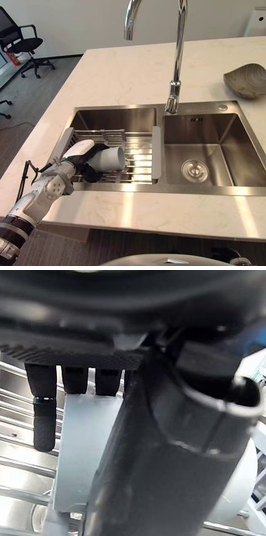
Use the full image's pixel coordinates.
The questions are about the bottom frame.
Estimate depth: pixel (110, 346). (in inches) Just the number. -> 2.2
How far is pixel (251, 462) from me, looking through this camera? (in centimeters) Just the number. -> 12.3
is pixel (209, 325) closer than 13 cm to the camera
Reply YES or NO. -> YES.
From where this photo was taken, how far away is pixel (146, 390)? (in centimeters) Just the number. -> 5.6
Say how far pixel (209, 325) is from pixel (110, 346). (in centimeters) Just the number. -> 2.4
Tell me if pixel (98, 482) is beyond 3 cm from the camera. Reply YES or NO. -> YES.
